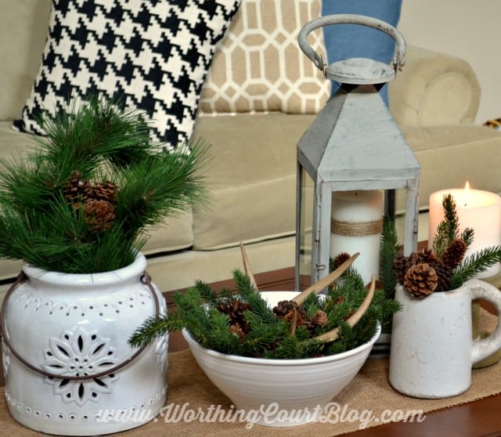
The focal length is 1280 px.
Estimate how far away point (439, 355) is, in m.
1.738
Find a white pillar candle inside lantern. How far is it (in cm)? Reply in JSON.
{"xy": [358, 229], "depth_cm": 189.4}
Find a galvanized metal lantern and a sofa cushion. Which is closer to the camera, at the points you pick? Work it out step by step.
Galvanized metal lantern: pixel (352, 164), depth ≈ 181.2 cm
Sofa cushion: pixel (248, 178), depth ≈ 284.0 cm
Comparison: 181.2 < 284.0
Closer to the camera: galvanized metal lantern
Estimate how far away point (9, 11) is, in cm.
330.5
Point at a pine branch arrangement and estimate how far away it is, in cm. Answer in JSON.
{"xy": [270, 324], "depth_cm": 166.0}
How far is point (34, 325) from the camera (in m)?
1.639
